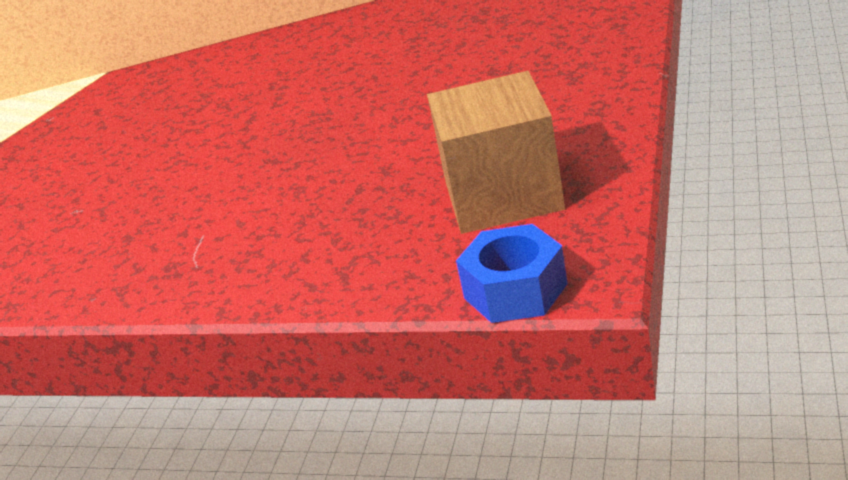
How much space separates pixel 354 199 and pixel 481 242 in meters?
0.074

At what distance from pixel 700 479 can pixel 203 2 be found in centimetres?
93.2

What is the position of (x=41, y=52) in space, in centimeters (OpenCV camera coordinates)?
(-17.4, -8.5, 49.8)

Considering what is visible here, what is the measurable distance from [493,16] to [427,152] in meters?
0.115

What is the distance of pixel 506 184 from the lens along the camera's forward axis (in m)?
0.333

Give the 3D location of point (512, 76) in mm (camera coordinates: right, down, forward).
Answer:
(28, -52, 349)

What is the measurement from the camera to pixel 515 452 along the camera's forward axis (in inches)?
52.56

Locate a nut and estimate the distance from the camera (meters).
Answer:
(514, 286), 0.293 meters

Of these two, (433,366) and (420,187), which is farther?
(420,187)

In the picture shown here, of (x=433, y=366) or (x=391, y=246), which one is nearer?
(x=433, y=366)

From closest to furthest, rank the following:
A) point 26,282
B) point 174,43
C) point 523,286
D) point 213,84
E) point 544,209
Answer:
1. point 523,286
2. point 544,209
3. point 26,282
4. point 213,84
5. point 174,43

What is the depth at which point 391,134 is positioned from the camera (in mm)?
404

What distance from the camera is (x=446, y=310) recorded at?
1.015 feet

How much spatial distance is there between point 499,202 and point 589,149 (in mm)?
49

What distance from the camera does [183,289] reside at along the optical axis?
0.345 m

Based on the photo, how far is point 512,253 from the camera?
12.33 inches

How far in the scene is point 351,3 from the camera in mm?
518

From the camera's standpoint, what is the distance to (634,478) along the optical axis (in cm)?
126.5
